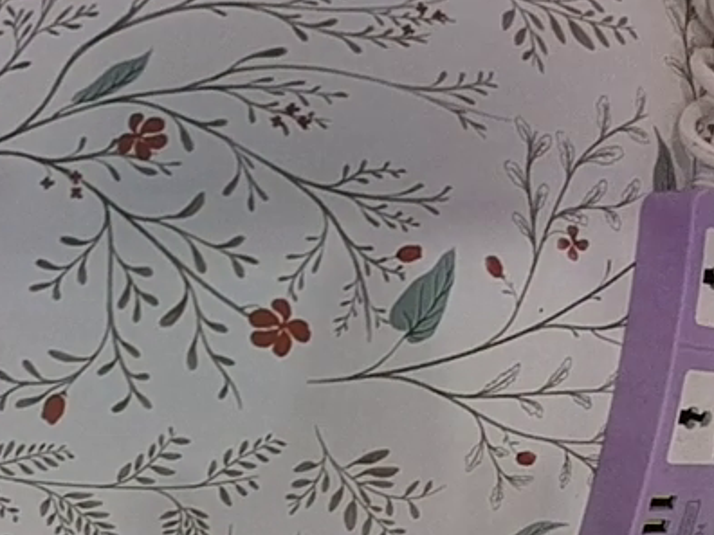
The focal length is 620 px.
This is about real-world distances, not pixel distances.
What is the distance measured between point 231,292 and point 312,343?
31mm

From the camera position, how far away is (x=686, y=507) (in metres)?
0.197

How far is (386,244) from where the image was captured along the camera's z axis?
20.2cm

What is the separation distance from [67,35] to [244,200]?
0.083m

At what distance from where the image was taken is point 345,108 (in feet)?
0.650

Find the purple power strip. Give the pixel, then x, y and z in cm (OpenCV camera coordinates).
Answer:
(698, 393), at (12.3, 4.2, 19.5)

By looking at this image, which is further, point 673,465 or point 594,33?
point 594,33

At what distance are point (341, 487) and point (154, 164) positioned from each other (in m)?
0.124

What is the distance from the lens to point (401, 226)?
202 millimetres

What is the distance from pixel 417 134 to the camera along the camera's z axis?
203 millimetres

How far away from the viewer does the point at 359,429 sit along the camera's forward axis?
20.2cm

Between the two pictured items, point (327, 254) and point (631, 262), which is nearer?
point (327, 254)

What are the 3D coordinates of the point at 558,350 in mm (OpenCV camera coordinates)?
(73, 29, 215)

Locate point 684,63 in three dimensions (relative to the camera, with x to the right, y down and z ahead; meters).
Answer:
(0.138, -0.085, 0.225)

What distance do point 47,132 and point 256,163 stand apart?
70 mm

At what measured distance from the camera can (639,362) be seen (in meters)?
0.210

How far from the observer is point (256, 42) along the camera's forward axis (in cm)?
19.2
